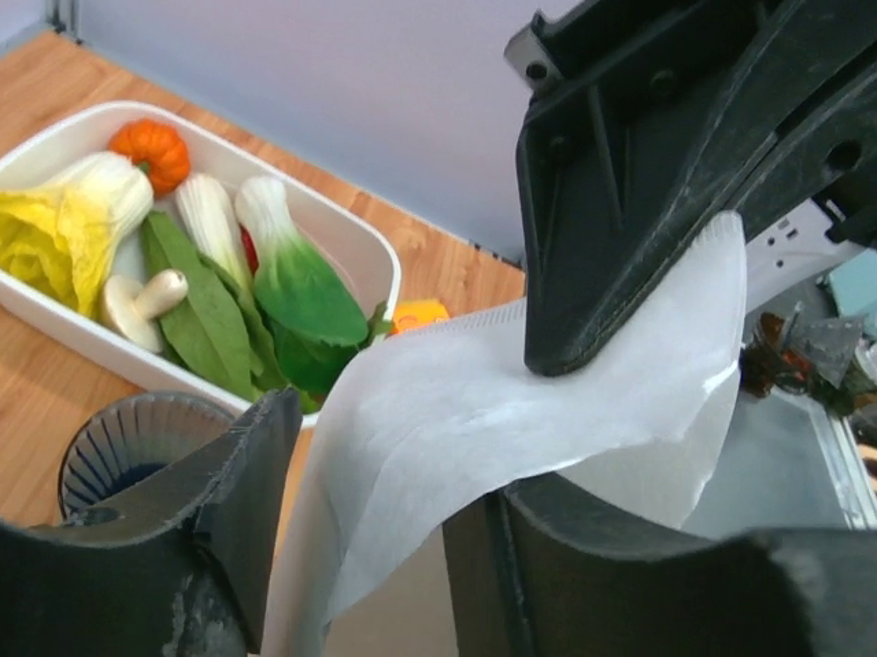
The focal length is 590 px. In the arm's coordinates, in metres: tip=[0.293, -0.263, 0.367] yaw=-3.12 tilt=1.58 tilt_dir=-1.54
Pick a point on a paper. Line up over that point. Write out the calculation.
Paper: at (446, 423)
Going straight down, the gripper lands at: (359, 403)
Error right in the picture ~ 0.010 m
Error up in the picture ~ -0.019 m
Picture right, in the arm's axes = (cos(yaw), sin(yaw)) = (cos(-3.12), sin(-3.12)) = (-1.000, -0.022)
Picture up, in the arm's axes = (-sin(yaw), cos(yaw)) = (0.022, -1.000)
Move = error right * picture right + error up * picture up = 0.010 * (-1.000, -0.022) + (-0.019) * (0.022, -1.000) = (-0.010, 0.019) m
Goal = tip + move = (0.293, -0.263) + (-0.010, 0.019) = (0.283, -0.244) m
Distance to move = sqrt((-0.010)**2 + 0.019**2) = 0.021 m
Lined up to begin with (within 0.02 m)? 0.021 >= 0.02, so no
